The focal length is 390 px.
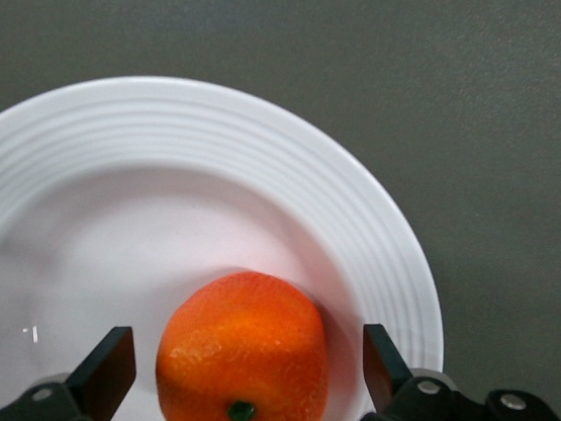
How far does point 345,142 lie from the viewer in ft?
0.545

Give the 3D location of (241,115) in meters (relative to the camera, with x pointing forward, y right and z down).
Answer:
(0.141, -0.014, -0.034)

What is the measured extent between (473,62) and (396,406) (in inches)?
5.32

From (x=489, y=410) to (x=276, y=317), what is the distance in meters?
0.070

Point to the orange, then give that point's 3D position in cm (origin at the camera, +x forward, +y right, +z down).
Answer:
(243,355), at (13.2, -1.3, 4.9)

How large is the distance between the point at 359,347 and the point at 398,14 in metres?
0.136

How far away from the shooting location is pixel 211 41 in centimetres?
15.8

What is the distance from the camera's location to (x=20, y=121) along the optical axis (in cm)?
13.9

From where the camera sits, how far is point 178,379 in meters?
0.134

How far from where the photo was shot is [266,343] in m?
0.135

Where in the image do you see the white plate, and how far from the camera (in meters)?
(202, 138), 0.144 meters

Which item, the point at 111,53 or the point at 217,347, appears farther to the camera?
the point at 111,53

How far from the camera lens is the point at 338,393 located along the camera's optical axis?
0.171 meters

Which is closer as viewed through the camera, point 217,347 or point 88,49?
point 217,347

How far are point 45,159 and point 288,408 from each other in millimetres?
126

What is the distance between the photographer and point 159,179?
0.155m

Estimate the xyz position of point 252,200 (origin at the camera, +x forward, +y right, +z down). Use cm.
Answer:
(15.6, -1.1, -0.4)

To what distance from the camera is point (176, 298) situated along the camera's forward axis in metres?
0.173
